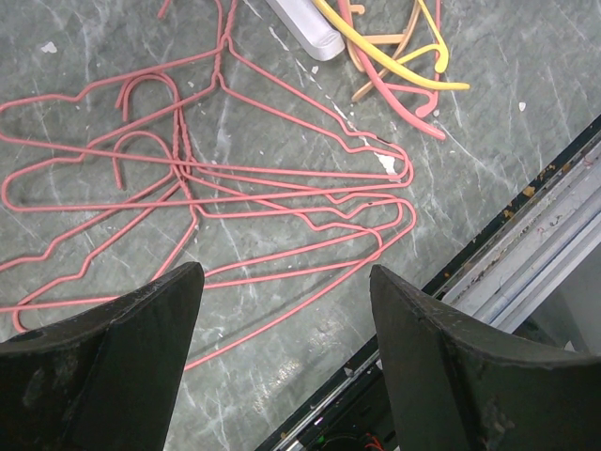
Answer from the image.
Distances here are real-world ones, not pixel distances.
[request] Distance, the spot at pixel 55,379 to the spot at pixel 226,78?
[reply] 35.9 cm
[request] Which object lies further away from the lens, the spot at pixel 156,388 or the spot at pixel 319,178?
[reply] the spot at pixel 319,178
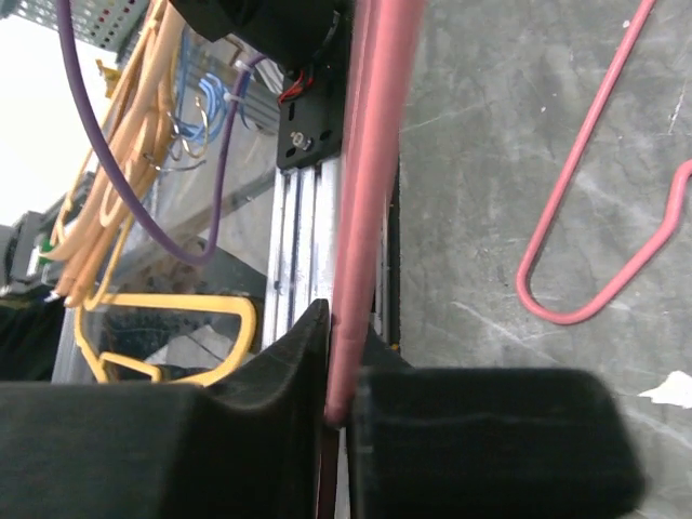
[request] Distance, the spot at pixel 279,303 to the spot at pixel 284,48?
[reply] 17.3 cm
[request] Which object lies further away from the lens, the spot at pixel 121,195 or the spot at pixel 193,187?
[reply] the spot at pixel 193,187
